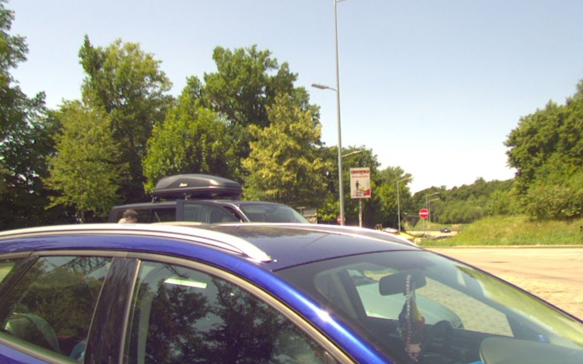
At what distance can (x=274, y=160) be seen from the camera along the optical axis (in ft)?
79.6

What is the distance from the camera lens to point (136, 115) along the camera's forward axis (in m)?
51.7

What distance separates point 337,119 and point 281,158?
4.17 metres

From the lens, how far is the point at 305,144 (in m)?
25.6

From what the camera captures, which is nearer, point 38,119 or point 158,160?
point 158,160

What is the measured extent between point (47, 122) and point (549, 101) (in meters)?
42.9

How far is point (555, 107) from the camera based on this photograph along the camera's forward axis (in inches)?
2007

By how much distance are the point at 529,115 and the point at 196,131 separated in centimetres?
3266

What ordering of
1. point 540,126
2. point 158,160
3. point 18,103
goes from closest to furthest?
point 158,160 → point 18,103 → point 540,126

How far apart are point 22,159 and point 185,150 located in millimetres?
11441

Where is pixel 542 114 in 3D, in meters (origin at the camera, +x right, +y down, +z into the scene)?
(21.44, -5.59, 50.52)

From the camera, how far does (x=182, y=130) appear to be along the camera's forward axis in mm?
34917

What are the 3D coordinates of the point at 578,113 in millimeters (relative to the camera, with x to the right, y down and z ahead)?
(23478, -5411, 48551)

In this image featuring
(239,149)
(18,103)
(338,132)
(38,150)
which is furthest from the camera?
(239,149)

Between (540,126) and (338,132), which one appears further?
(540,126)

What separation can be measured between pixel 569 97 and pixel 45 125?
43870 millimetres

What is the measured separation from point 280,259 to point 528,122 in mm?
50194

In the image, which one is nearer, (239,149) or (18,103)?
(18,103)

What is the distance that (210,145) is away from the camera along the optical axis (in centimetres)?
3522

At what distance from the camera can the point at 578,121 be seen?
4849cm

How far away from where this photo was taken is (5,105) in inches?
1414

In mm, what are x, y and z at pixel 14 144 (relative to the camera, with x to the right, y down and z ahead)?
(-18915, -2515, 37550)

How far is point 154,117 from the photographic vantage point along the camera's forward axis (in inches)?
1991
